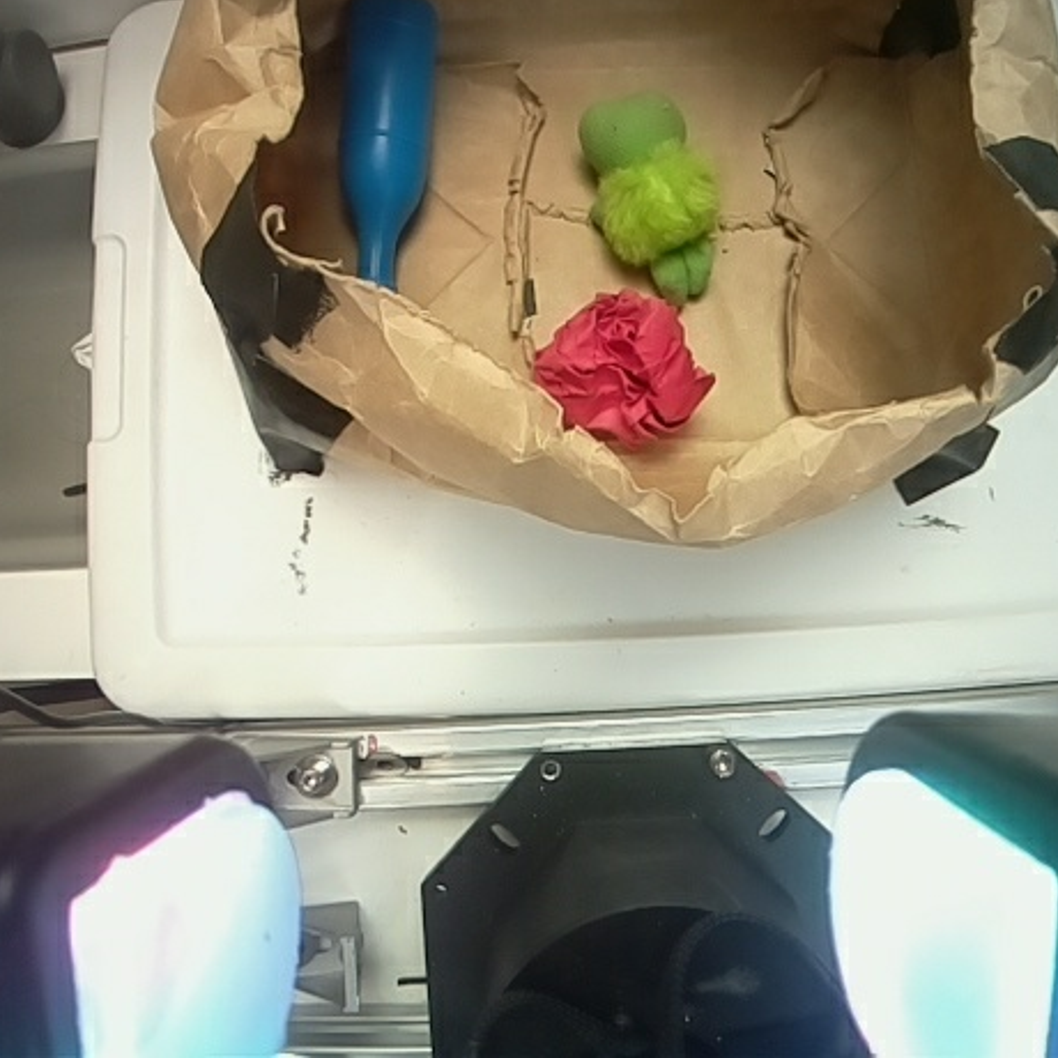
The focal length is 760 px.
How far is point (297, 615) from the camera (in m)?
0.29
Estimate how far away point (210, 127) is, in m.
0.18
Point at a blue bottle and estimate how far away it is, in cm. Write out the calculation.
Position in the image: (392, 21)
Opposite edges: (341, 135), (428, 139)
Size in the image = √((428 − 341)² + (139 − 135)²) = 87 px
Physical size ≈ 3.1 cm
Depth = focal length × physical size ÷ size in the image = 760 × 3.1 ÷ 87 = 27.1 cm
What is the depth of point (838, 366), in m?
0.29
